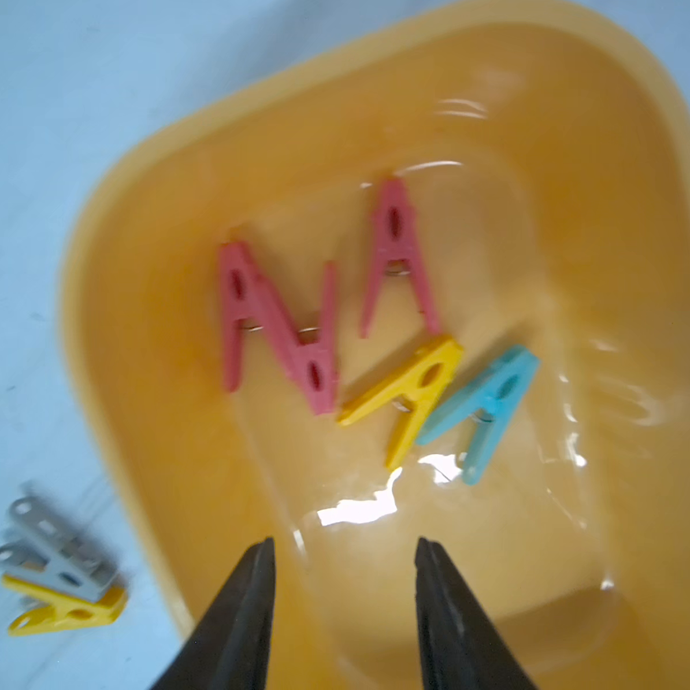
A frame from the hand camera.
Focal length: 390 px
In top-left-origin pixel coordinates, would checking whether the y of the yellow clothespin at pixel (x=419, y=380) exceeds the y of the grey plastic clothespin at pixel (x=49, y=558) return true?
no
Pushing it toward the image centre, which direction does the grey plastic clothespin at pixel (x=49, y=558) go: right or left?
right
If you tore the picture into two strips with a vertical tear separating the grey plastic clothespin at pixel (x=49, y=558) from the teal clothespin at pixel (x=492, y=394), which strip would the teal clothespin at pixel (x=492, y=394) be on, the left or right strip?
right
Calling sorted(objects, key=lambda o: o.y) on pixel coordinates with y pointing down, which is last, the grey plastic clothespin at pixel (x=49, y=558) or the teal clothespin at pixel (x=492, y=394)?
the grey plastic clothespin
